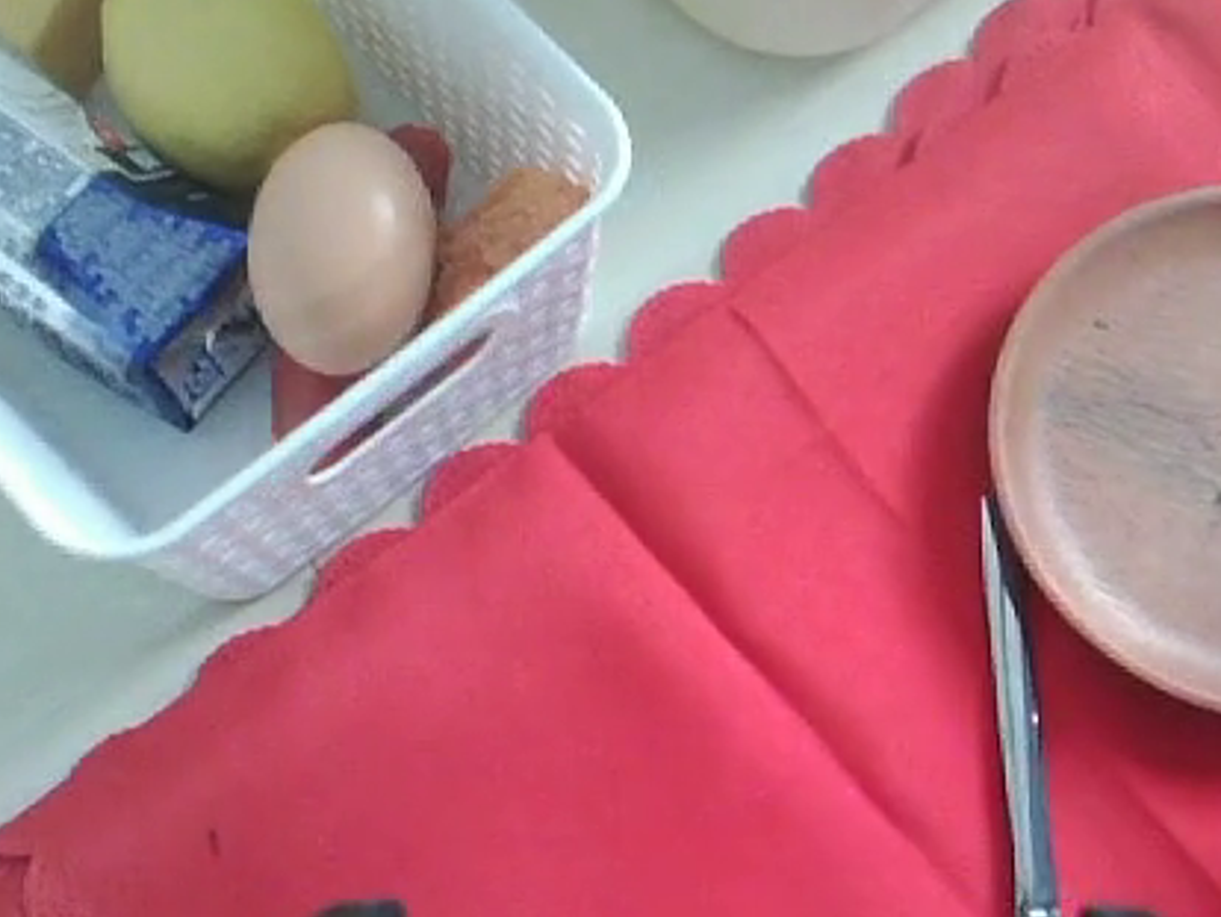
Can you estimate how wide the tan egg actually is? (in metres) 0.041 metres
Report the depth value at the cloth. (in metres) 0.366 metres
From the camera, how far is the tan egg? (in metres) 0.322 metres
What's the camera depth reading for the lemon? (in metres) 0.346 metres
